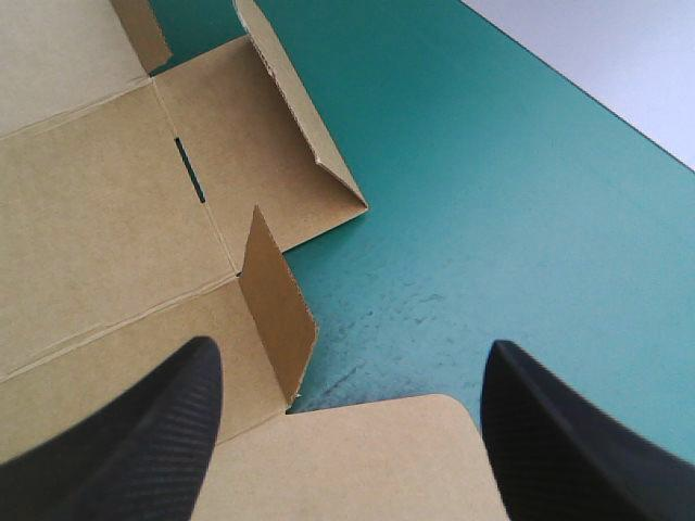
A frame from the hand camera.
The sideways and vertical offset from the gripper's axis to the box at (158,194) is 14.1 cm left and 3.9 cm down.
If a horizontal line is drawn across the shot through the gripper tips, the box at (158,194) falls above it.
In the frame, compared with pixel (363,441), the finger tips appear higher.
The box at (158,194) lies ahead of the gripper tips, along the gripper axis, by 27.9 cm.
